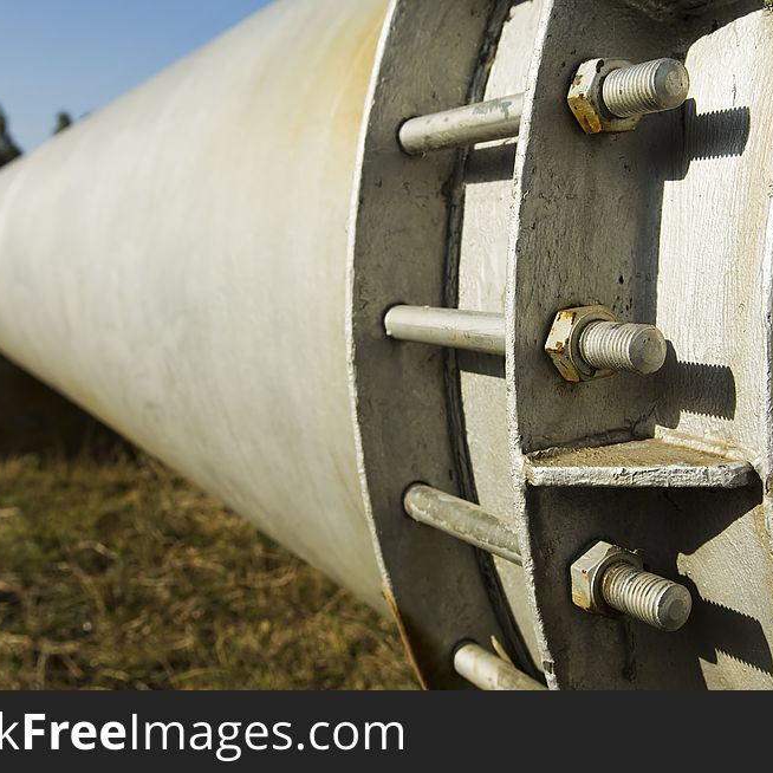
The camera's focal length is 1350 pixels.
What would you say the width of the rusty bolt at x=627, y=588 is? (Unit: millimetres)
33 mm
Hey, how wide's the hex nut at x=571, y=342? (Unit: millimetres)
38 mm
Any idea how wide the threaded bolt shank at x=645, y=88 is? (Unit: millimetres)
25 mm
